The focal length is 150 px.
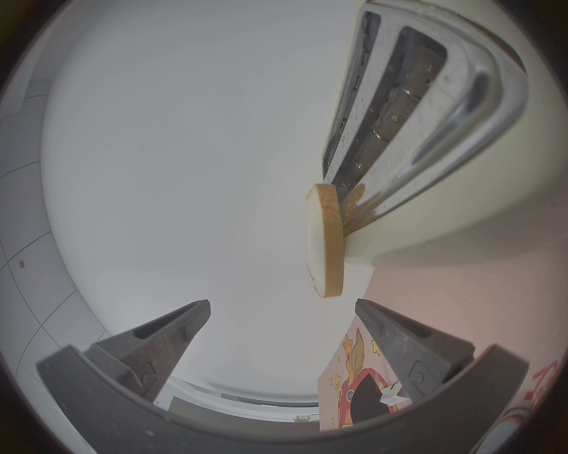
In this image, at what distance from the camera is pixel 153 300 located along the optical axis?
401mm

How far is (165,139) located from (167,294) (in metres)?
0.427

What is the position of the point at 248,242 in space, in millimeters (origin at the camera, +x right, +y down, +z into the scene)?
(-67, 30, 289)

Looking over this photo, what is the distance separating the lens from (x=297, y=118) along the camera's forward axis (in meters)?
0.204

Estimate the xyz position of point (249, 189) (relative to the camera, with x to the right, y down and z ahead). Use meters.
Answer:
(-0.057, -0.063, 0.251)

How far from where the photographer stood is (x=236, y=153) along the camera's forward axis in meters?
0.230

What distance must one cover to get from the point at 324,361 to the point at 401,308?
48.6 centimetres

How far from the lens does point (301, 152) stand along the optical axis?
0.734ft

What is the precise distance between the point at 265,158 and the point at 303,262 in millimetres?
202

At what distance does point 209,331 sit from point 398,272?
1.880 ft

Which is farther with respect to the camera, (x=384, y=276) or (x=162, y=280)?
(x=162, y=280)

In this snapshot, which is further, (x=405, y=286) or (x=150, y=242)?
(x=150, y=242)

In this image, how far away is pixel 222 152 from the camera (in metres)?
0.230

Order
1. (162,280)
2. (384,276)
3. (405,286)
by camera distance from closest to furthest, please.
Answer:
(405,286), (384,276), (162,280)

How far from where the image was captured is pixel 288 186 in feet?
0.804

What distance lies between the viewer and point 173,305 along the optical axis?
39.6cm

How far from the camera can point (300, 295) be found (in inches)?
13.09

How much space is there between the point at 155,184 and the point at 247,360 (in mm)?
707

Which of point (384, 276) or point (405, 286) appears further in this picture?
point (384, 276)

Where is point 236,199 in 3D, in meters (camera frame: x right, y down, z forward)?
(-0.082, -0.046, 0.259)

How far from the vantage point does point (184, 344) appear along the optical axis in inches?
2.41

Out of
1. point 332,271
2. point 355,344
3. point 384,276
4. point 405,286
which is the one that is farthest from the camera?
point 355,344

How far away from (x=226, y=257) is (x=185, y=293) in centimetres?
21.0
